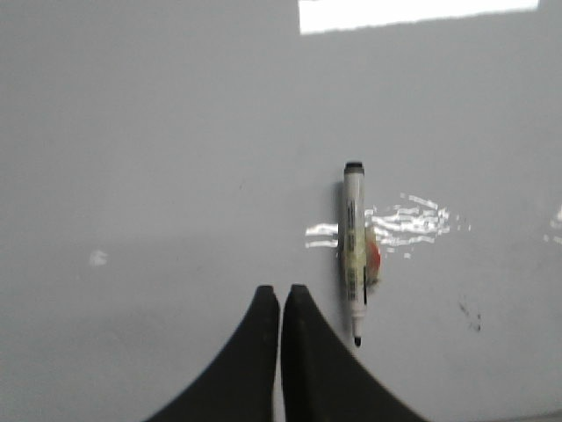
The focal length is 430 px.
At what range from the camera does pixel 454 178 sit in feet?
1.125

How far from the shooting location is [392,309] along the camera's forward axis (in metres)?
0.333

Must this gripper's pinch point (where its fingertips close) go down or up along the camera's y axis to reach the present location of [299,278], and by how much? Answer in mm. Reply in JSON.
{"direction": "down", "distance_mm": 33}

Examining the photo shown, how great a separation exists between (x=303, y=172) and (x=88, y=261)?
0.180 metres

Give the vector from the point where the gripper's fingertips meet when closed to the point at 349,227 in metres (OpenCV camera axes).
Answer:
(0.050, -0.008, 0.202)

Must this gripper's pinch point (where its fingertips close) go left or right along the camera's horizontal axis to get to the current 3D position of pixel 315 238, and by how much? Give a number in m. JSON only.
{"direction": "right", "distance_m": 0.027}

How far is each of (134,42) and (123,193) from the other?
12.5 centimetres

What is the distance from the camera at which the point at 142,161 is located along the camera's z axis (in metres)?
0.344

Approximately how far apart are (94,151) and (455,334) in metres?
0.313

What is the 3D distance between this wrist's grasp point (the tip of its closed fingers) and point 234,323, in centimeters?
22.8

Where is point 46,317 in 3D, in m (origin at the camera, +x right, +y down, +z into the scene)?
(-0.178, 0.094, 0.330)

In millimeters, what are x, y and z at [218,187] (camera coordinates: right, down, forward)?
(-50, -5, 342)

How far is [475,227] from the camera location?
0.339 meters

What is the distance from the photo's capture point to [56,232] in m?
0.337

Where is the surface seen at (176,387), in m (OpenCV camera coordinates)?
(-0.079, 0.144, 0.326)

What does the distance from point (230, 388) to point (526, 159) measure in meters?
0.345

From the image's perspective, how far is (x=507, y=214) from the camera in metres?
0.340

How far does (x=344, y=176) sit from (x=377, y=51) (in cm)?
11.2

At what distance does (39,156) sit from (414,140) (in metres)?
0.296

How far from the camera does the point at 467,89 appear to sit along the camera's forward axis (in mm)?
350

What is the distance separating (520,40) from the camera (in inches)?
14.00

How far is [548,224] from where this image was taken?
33.9cm
